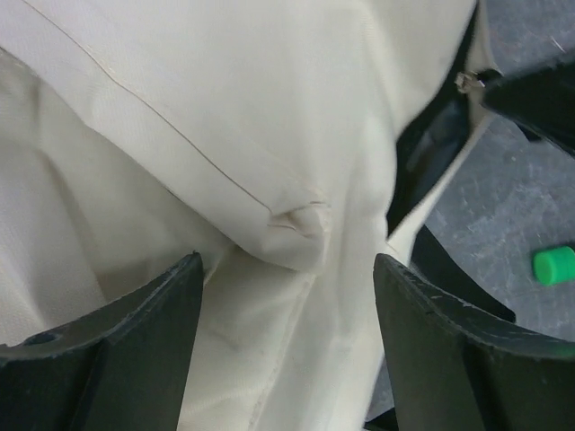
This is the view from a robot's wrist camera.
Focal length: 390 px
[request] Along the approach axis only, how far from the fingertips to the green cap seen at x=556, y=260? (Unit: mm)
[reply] 82 millimeters more.
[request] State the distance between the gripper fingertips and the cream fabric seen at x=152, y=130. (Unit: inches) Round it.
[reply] Estimated at 3 inches.
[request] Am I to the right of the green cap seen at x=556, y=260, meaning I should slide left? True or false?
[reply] False.
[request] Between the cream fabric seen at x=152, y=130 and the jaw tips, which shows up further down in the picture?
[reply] In the picture, the jaw tips appear further down.
